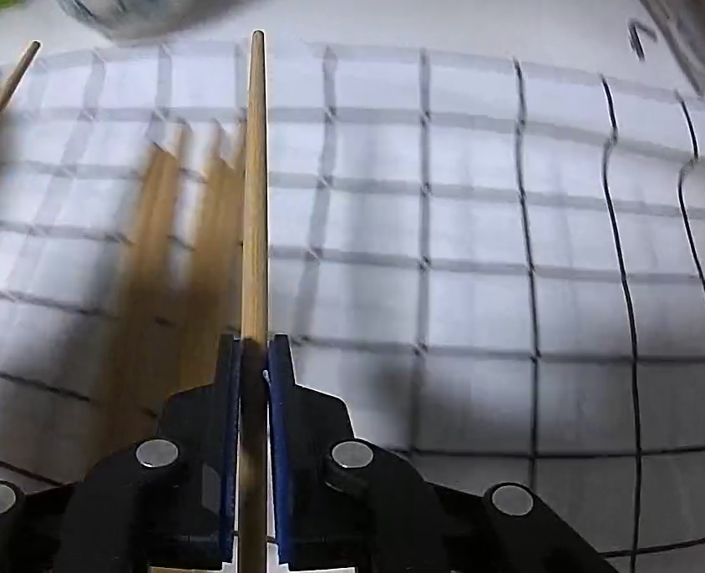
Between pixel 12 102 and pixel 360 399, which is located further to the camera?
pixel 12 102

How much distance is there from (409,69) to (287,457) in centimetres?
19.9

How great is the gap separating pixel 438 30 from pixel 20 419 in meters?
0.316

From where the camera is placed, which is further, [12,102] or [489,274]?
[12,102]

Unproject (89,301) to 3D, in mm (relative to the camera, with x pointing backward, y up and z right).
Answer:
(-205, -9, -115)

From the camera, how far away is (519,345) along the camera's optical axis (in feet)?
0.645

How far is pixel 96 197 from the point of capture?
0.231 m

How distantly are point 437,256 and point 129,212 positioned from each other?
0.472ft

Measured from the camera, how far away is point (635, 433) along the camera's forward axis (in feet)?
0.582

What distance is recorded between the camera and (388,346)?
0.198m

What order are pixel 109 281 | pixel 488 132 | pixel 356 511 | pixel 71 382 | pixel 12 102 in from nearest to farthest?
pixel 356 511 < pixel 71 382 < pixel 109 281 < pixel 488 132 < pixel 12 102

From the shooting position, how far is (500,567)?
2.56 inches

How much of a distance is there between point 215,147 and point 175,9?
0.126 meters

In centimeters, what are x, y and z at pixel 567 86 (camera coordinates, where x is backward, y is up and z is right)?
(-21.9, 9.1, 10.8)

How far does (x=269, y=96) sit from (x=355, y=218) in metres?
0.080

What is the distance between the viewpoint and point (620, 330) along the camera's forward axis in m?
0.197

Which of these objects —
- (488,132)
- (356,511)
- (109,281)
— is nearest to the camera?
(356,511)

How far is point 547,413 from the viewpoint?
18.3 centimetres

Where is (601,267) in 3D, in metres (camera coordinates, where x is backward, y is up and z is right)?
(-0.211, 0.006, 0.113)

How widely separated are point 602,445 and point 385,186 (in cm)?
14.7

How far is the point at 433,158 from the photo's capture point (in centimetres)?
24.0

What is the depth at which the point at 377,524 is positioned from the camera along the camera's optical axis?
0.068 meters
